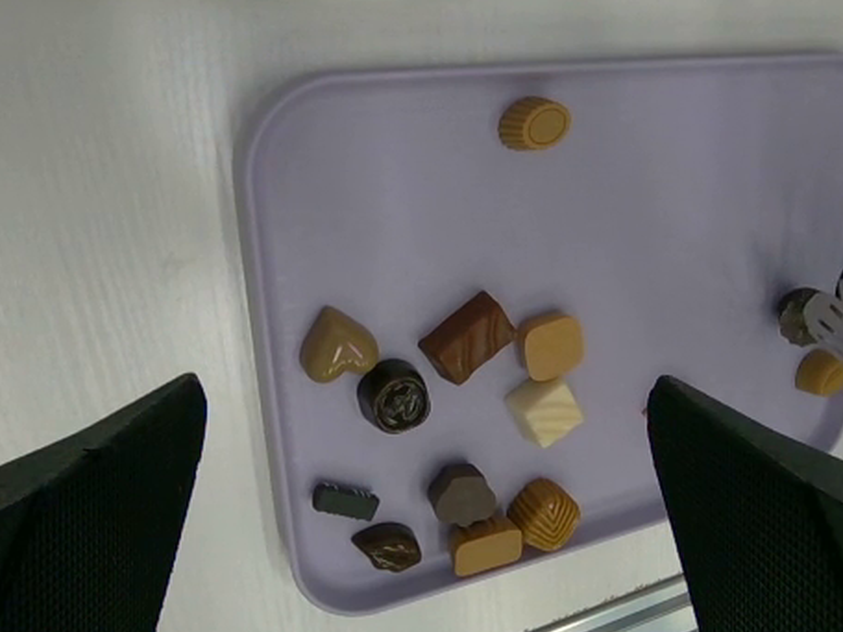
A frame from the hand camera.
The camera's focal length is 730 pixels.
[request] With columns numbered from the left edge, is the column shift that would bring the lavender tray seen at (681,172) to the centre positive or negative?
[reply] Negative.
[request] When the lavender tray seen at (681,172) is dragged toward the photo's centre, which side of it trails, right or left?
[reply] Right.
